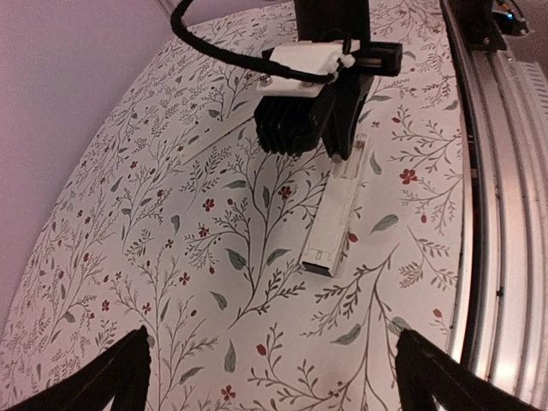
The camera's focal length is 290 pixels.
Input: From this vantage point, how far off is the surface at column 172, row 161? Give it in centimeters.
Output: 41.4
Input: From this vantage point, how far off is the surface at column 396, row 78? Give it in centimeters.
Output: 34.3
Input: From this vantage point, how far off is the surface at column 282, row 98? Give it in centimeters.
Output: 14.9
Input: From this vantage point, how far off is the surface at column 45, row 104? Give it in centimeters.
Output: 47.3
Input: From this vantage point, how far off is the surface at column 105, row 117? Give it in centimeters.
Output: 61.9
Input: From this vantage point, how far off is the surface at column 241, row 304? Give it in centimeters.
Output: 26.9
